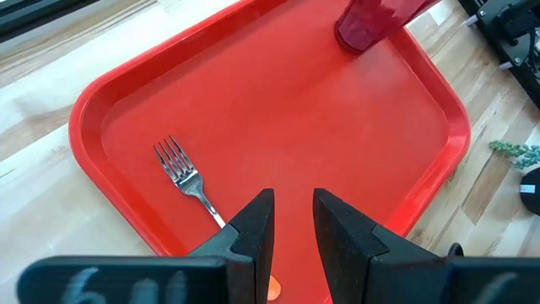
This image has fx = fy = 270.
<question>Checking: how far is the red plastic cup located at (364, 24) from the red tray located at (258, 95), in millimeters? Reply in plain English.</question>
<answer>About 175 millimeters, straight-line.</answer>
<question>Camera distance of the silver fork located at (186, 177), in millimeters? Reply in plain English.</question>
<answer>Roughly 284 millimeters.</answer>
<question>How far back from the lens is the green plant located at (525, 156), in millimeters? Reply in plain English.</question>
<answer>The camera is 465 millimeters from the green plant located at (525, 156).</answer>
